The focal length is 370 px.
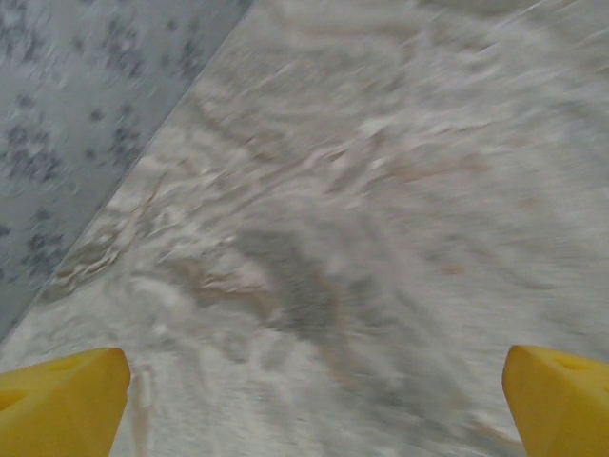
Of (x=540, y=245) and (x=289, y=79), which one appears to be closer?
(x=540, y=245)

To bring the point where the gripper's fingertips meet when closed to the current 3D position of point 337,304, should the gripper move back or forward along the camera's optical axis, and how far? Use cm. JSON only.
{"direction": "forward", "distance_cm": 12.2}

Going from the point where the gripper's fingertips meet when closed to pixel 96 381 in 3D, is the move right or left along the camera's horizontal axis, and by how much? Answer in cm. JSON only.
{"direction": "left", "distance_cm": 4.8}

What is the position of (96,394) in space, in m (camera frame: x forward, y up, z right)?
(0.082, -0.037, -0.047)

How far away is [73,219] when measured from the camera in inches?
12.64

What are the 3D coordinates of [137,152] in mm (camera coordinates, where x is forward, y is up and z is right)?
(360, 74, -166)

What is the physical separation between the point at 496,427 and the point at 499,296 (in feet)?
0.211

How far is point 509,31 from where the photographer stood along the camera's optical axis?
0.933 feet

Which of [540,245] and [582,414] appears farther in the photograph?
[540,245]

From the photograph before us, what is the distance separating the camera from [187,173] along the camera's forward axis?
0.279m

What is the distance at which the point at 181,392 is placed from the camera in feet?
0.684

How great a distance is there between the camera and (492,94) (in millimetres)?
261

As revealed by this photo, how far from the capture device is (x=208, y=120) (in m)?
0.300

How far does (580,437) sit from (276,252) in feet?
0.603

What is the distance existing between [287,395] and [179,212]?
0.145 meters

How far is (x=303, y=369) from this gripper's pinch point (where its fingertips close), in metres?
0.117

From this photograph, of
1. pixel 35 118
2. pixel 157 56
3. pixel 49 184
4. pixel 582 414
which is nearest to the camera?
pixel 582 414

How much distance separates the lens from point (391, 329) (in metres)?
0.203

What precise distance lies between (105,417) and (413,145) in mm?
229

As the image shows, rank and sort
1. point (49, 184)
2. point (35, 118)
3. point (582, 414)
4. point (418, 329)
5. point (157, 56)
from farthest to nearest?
point (157, 56) > point (49, 184) > point (35, 118) > point (418, 329) > point (582, 414)

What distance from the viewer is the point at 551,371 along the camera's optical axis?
7.6 cm

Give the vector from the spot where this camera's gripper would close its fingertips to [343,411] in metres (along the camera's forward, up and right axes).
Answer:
(0.097, -0.058, 0.016)

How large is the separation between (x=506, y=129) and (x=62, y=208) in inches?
13.65

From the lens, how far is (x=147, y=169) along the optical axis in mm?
289

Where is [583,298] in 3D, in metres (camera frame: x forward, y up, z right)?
(0.193, -0.036, 0.143)

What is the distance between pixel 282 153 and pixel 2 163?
0.644ft
